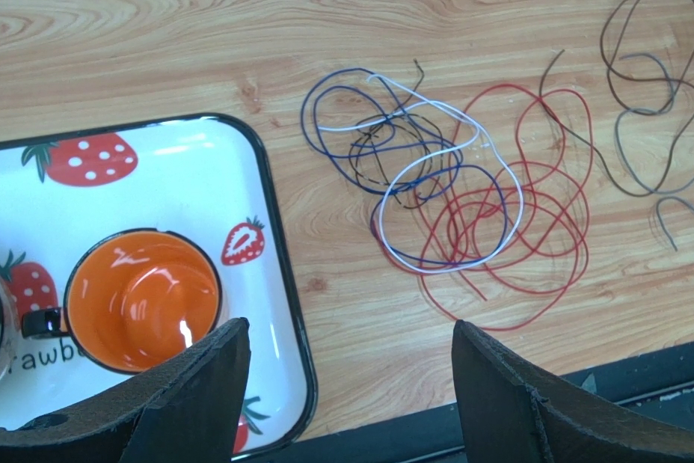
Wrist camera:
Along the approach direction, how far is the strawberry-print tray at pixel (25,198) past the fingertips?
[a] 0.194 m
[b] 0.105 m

a

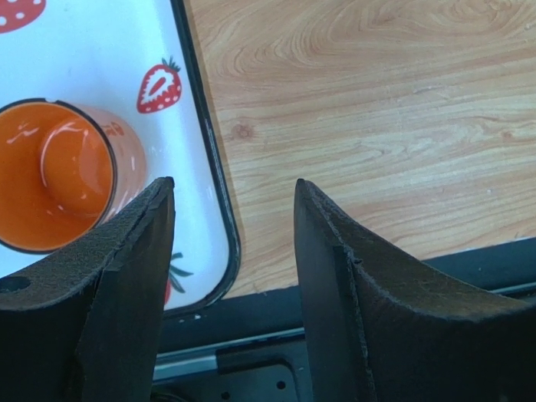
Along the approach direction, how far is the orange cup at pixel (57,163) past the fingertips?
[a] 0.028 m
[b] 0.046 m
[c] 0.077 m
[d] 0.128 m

d

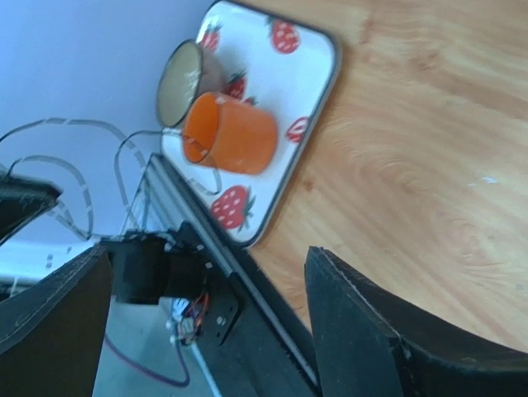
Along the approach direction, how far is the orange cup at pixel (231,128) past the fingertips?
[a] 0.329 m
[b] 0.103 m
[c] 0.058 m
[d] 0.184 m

a

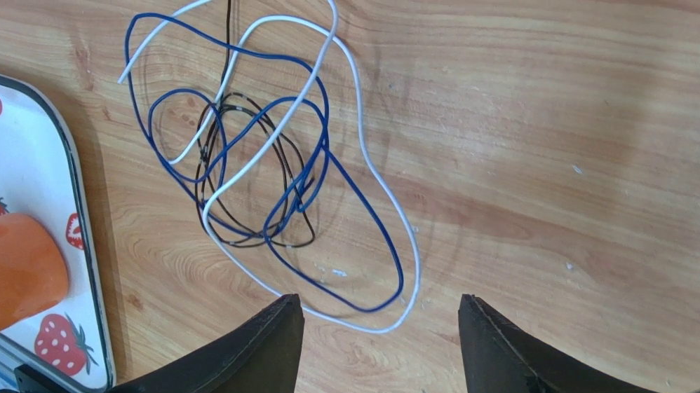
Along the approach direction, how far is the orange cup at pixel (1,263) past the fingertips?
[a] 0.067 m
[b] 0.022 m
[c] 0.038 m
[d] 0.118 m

d

